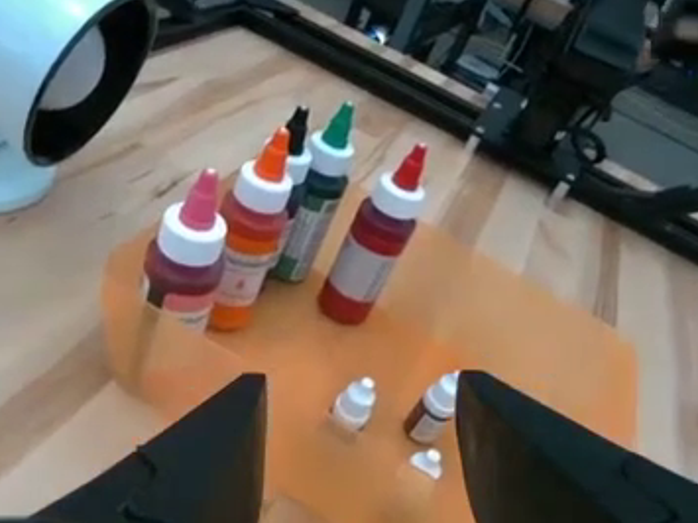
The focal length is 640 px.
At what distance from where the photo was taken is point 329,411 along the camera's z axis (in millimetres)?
341

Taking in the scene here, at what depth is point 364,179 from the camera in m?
0.571

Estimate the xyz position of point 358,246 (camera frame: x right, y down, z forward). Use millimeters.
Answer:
(5, -8, 372)

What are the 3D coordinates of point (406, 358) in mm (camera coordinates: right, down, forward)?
(35, 61, 401)

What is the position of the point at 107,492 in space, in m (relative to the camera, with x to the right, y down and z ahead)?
(-0.025, 0.024, 0.062)

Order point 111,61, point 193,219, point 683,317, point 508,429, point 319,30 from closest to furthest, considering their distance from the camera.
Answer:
point 508,429 → point 193,219 → point 111,61 → point 683,317 → point 319,30

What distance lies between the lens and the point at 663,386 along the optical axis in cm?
49.3

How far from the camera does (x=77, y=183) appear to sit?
413mm

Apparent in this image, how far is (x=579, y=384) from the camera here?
0.402 meters

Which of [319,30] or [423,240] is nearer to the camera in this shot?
[423,240]

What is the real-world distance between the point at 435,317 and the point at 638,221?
1.284 feet

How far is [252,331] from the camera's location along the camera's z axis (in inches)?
14.44

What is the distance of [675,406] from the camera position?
0.477 m

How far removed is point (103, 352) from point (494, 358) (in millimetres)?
247

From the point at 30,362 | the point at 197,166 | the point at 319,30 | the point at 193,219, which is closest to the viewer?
the point at 193,219

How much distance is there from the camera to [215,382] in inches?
10.68

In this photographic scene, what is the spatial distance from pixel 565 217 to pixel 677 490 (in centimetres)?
64.1

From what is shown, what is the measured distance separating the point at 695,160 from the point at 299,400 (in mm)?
3401

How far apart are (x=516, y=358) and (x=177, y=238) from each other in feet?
0.828

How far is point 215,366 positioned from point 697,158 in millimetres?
3530

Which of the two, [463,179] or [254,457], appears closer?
[254,457]

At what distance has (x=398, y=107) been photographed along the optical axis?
2.442 feet

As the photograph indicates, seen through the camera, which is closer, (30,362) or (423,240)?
(30,362)
